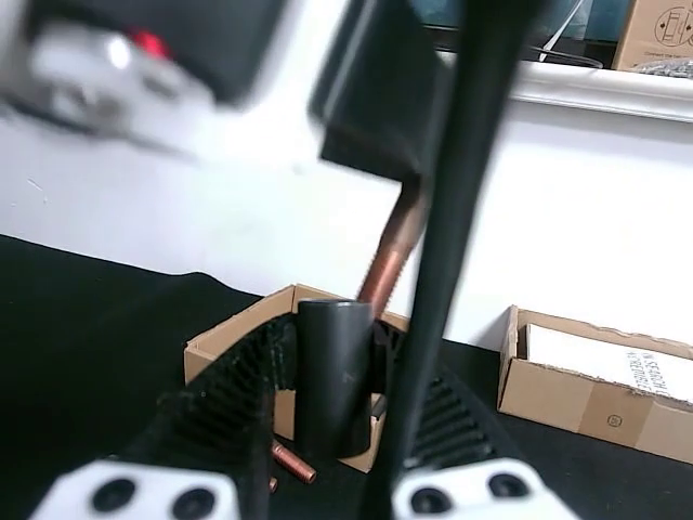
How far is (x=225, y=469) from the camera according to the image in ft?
0.262

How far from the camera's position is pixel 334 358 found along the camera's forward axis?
0.117 m

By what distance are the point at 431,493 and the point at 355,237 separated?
0.434m

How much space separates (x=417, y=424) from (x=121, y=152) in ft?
1.831

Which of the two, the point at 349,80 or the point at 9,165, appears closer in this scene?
the point at 349,80

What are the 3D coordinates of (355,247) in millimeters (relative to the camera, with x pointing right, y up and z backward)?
(-4, 14, -508)

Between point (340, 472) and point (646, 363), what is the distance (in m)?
0.291

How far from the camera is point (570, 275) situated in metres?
0.459

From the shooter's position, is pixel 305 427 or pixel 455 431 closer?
pixel 455 431

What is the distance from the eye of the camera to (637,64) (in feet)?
1.326

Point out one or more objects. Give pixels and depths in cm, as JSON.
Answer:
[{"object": "black cylindrical sleeve", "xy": [335, 374], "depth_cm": 11.7}]

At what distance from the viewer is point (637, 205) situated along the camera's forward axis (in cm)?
42.9

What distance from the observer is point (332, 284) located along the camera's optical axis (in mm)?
526

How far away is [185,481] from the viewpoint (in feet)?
0.238

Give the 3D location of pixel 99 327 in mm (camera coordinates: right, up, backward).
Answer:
(-236, -61, -444)

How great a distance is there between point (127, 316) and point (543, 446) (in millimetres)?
381

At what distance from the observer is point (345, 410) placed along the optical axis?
119 millimetres

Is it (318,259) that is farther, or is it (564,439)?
(318,259)
